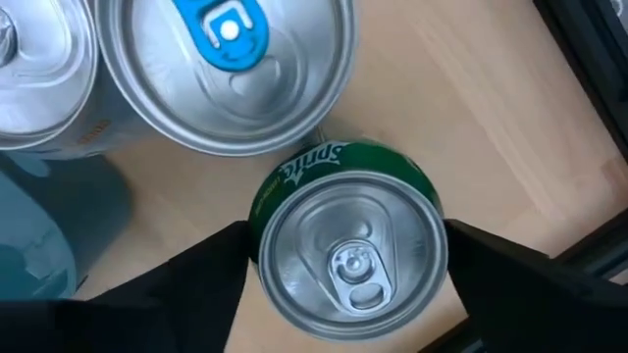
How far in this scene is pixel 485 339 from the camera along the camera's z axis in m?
0.082

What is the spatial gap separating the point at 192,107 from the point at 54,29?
34 mm

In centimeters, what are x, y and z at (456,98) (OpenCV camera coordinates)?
(8.9, -5.0, 20.0)

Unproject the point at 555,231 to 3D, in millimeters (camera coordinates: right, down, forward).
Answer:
(174, 39, 227)

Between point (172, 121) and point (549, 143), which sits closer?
point (172, 121)

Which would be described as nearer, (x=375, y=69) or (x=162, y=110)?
(x=162, y=110)

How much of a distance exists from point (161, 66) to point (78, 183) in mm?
124

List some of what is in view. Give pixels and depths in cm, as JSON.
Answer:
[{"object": "blue-tabbed can", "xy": [228, 59], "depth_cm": 6.7}, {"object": "green soda can", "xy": [348, 259], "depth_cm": 8.8}]

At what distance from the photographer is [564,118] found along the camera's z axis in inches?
8.10

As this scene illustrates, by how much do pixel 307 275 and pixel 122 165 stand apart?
169mm

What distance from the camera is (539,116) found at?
0.205m

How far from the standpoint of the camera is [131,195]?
0.207m

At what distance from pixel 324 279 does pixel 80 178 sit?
0.473ft

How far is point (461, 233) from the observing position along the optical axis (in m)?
0.094

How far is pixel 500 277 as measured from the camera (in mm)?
75

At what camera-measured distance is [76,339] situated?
3.8cm

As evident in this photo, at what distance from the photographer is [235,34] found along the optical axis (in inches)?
2.59

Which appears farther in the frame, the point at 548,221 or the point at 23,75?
the point at 548,221
